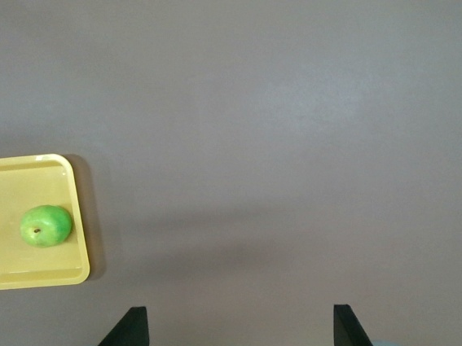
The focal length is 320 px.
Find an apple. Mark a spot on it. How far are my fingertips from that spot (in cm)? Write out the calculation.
Where the fingertips would meet: at (241, 311), depth ≈ 16.4 cm
Apple: at (46, 225), depth ≈ 57.7 cm
Forward = object depth - fingertip depth = 57.7 - 16.4 = 41.3 cm
Right of the fingertips ≈ -38.7 cm
Down from the fingertips ≈ -0.7 cm
Total distance = sqrt(forward^2 + right^2 + down^2) = sqrt(41.3^2 + (-38.7)^2 + (-0.7)^2) = 56.6 cm
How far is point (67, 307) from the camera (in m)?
0.680
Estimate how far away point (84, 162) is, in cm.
62.6
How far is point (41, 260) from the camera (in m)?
0.657
